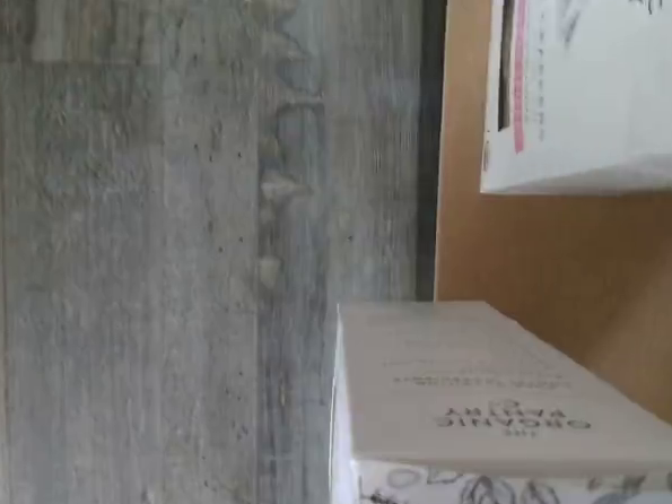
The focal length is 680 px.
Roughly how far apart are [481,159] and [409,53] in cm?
10.1

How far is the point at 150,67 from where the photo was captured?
0.391m

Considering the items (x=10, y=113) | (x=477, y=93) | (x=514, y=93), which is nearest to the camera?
(x=514, y=93)

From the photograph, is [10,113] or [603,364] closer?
[603,364]

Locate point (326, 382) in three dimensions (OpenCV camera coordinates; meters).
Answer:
(-0.005, 0.079, 0.408)

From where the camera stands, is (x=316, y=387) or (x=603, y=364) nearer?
(x=603, y=364)

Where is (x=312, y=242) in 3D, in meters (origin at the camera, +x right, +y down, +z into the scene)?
(-0.014, -0.006, 0.403)

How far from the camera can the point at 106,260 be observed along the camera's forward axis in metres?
0.394

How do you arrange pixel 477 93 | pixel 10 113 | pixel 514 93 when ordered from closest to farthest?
pixel 514 93 → pixel 477 93 → pixel 10 113

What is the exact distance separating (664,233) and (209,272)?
244mm

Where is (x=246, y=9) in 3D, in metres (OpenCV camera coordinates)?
(-0.051, -0.138, 0.394)

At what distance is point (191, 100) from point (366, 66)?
0.338ft

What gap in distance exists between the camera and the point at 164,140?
15.48 inches

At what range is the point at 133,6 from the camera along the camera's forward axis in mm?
390

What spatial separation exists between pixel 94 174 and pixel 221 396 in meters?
0.147

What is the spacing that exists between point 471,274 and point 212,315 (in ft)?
0.509

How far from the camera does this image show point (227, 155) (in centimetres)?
39.7

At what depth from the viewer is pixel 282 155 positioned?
399mm

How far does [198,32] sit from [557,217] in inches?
8.78

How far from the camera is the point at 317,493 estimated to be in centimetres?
40.9

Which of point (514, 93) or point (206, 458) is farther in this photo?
point (206, 458)

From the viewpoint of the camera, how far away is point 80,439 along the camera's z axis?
1.303ft

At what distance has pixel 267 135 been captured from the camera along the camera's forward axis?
0.398m
